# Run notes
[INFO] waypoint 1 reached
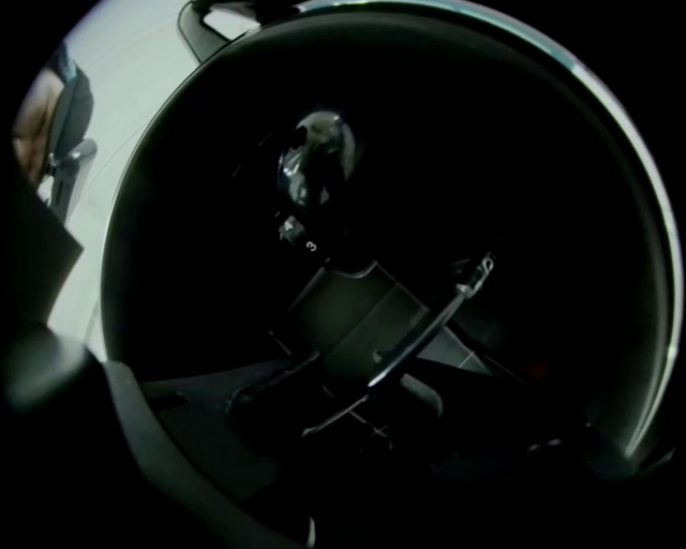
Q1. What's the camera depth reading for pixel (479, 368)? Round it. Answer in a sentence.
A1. The camera's distance to pixel (479, 368) comes out to 24 centimeters.

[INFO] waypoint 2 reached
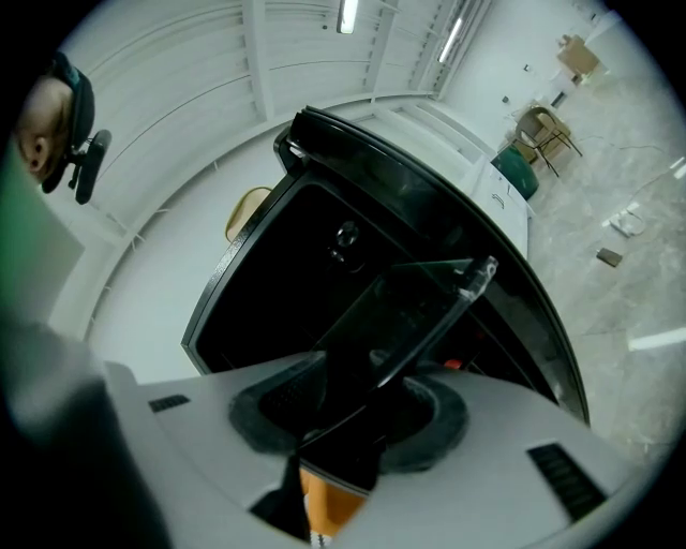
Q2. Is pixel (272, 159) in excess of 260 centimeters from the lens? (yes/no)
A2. No

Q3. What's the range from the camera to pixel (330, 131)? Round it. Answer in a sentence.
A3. From where the picture was taken, pixel (330, 131) is about 11 centimeters away.

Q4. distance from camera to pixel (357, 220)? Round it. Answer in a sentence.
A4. The camera sees pixel (357, 220) at a depth of 18 centimeters.

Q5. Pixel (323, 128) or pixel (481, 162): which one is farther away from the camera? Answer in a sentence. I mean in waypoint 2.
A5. Comparing how far pixel (323, 128) and pixel (481, 162) are from the camera, the farther is pixel (481, 162).

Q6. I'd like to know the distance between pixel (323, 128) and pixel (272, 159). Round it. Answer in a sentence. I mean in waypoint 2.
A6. Measured point to point, pixel (323, 128) and pixel (272, 159) are 165 centimeters apart.

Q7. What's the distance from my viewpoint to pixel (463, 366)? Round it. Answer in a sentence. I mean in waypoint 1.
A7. The estimated depth of pixel (463, 366) from the camera is 25 centimeters.

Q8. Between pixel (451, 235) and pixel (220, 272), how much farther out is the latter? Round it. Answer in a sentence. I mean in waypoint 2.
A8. The distance from the camera to pixel (220, 272) exceeds that to pixel (451, 235) by 5 centimeters.

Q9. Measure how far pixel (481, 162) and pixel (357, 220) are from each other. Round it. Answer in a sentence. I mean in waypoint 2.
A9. Measured in 3D, the distance from pixel (481, 162) to pixel (357, 220) is 177 centimeters.

